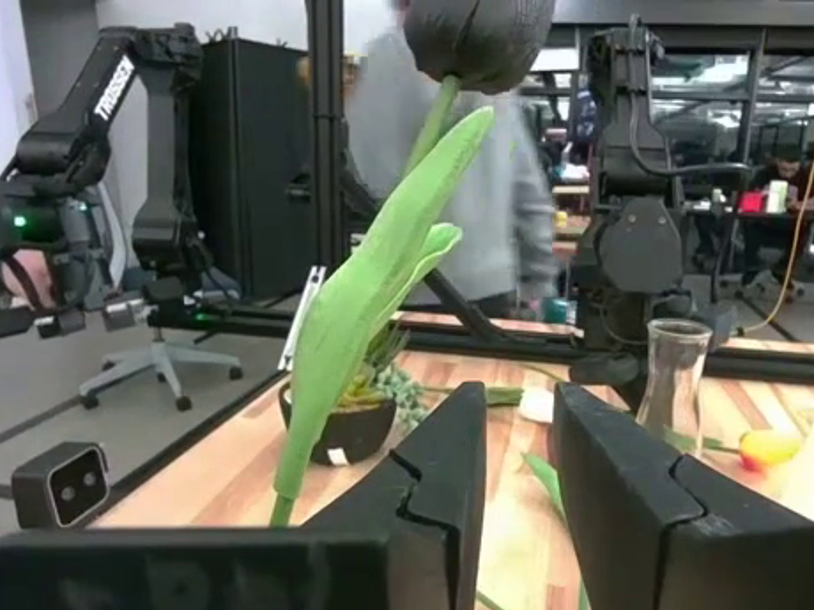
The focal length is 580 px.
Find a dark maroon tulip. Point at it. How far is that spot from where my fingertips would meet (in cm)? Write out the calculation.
Where the fingertips would meet: pixel (533, 412), depth ≈ 10.9 cm
Dark maroon tulip: pixel (473, 36), depth ≈ 14.1 cm
Ahead = object depth - fingertip depth = 14.1 - 10.9 = 3.2 cm
Right of the fingertips ≈ -1.2 cm
Down from the fingertips ≈ -8.7 cm
Total distance = √(ahead² + right² + down²) = √(3.2² + (-1.2)² + (-8.7)²) = 9.3 cm
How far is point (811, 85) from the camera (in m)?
4.17
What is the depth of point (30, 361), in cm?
283.4
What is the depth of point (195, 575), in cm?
3.4
